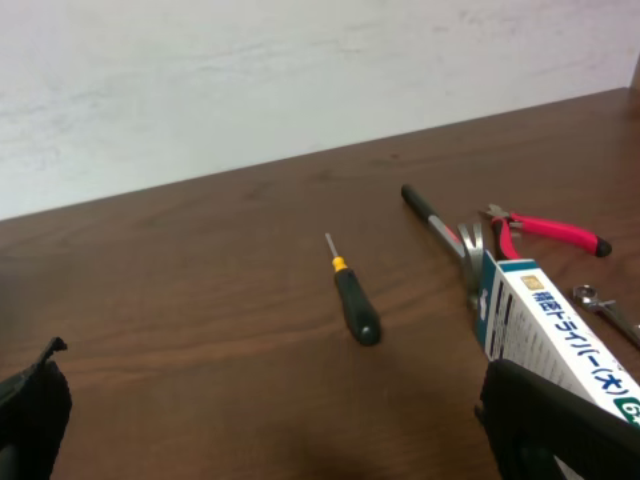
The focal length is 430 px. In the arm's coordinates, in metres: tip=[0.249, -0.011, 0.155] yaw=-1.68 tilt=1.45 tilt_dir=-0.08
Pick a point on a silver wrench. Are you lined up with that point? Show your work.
Silver wrench: pixel (635, 331)
Spot straight below the gripper: below the picture
Gap right in the picture ≈ 0.203 m
Gap up in the picture ≈ 0.140 m
Picture right, in the arm's axes = (cos(yaw), sin(yaw)) = (cos(-1.68), sin(-1.68)) = (-0.109, -0.994)
Picture up, in the arm's axes = (-sin(yaw), cos(yaw)) = (0.994, -0.109)
Move = gap right * picture right + gap up * picture up = 0.203 * (-0.109, -0.994) + 0.140 * (0.994, -0.109) = (0.117, -0.217) m
Goal = tip + move = (0.249, -0.011) + (0.117, -0.217) = (0.366, -0.228) m
Distance to move = sqrt(0.117^2 + (-0.217)^2) = 0.247 m
Lined up (within 0.02 m)? 0.247 >= 0.02, so no
